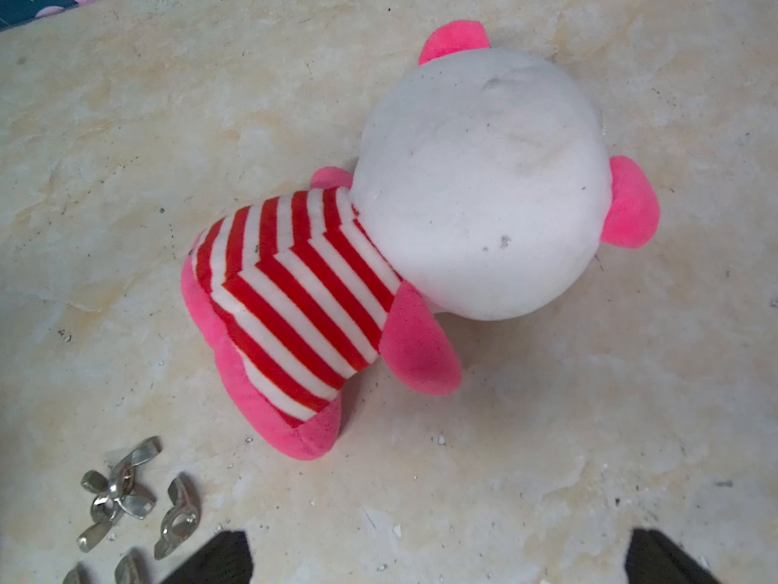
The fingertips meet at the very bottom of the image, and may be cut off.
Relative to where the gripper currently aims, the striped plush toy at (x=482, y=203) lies 0.8 inches to the right and 2.4 inches up.
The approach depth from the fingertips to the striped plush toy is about 3.2 inches.
